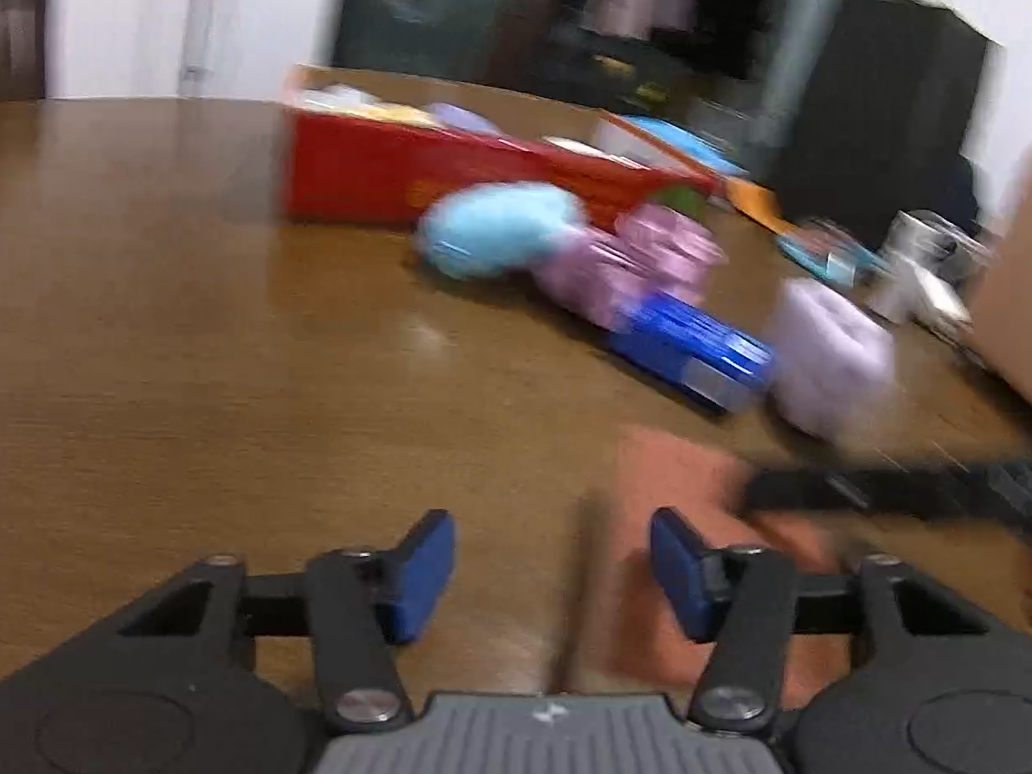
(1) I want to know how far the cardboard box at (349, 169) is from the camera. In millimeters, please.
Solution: 352 millimeters.
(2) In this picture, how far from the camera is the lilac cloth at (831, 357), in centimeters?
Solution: 28.7 centimeters.
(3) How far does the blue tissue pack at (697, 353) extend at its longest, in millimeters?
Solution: 77 millimeters.
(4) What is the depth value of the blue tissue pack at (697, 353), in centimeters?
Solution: 30.0 centimeters.
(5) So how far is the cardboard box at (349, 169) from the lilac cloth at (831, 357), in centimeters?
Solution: 29.3 centimeters.
